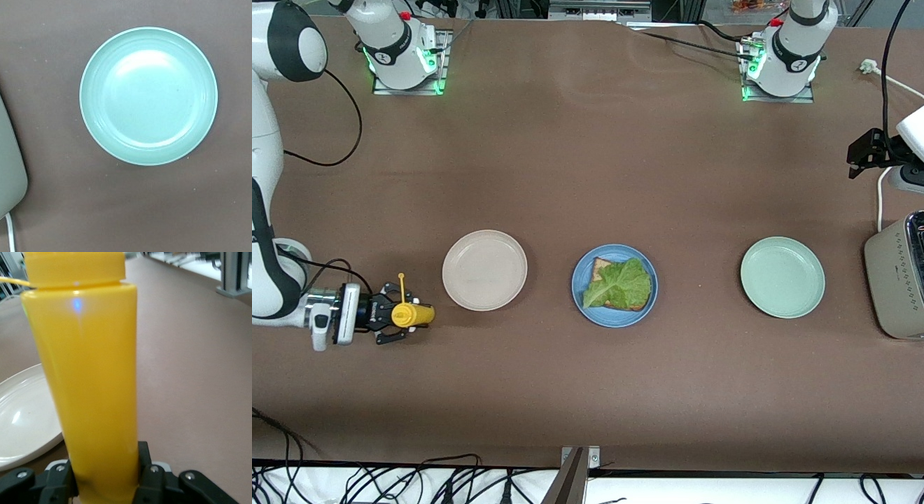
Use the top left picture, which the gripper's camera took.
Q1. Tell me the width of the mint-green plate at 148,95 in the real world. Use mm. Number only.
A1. 200

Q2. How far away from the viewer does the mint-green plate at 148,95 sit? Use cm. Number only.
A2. 54.3

